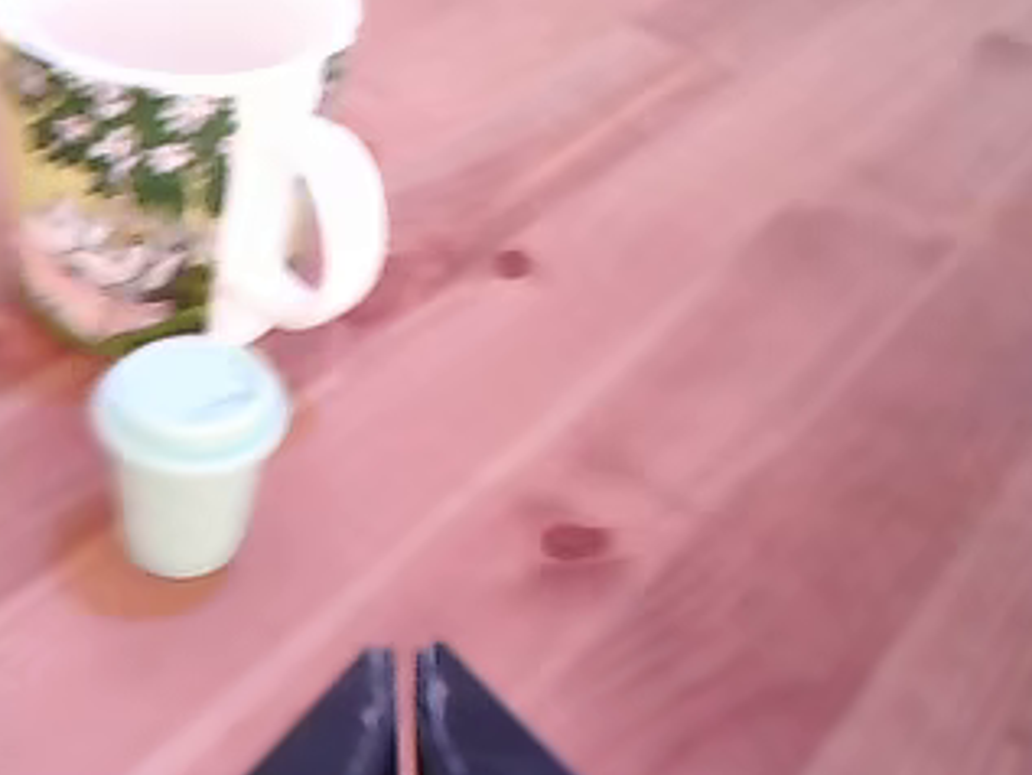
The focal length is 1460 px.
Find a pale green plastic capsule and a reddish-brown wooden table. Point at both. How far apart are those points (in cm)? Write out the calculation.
Pale green plastic capsule: pixel (183, 454), depth ≈ 27.0 cm
Reddish-brown wooden table: pixel (857, 385), depth ≈ 37.1 cm
Offset in the image plane ≈ 15.9 cm
Depth offset = 37.1 − 27.0 = 10.1 cm
Total distance = √(offset in the image plane² + depth offset²) = √(15.9² + 10.1²) = 18.8 cm
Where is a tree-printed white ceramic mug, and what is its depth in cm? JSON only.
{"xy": [164, 125], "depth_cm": 29.9}
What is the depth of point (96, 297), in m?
0.334
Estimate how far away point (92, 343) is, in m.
0.344
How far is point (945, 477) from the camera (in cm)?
34.8
